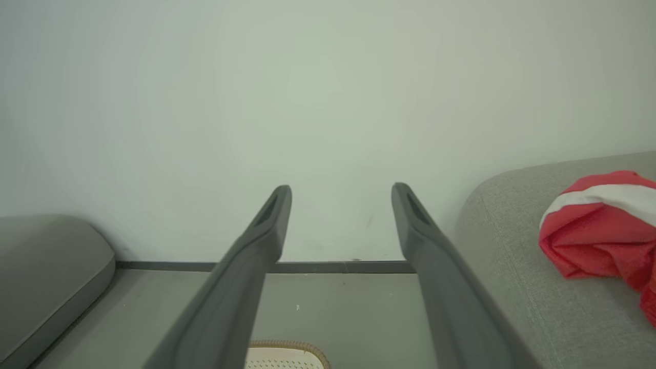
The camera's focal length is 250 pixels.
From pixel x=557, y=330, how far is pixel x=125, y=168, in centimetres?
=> 96.5 centimetres.
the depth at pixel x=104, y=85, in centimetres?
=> 59.6 centimetres.
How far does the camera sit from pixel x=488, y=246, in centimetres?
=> 33.4 centimetres.
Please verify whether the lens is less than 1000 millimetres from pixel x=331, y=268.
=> Yes.
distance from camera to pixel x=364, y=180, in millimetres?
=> 564 millimetres.
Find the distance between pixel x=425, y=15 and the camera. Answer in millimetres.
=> 380 millimetres.
